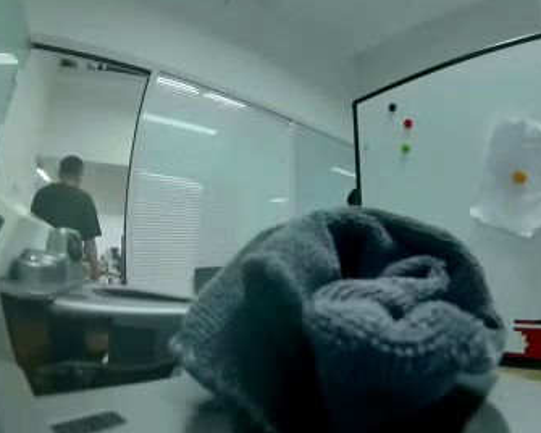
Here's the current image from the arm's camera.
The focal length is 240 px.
How much farther from the viewer is the point at column 283, row 191 than the point at column 149, row 199 (m)? Digits only.
Answer:
0.59
Is the point at column 138, row 83 nearer than 4 m to the camera or not?
Answer:
Yes.
In the actual world, the point at column 149, row 199 is how far from the point at column 138, row 83 (m)? Digits only.
Answer:
0.84
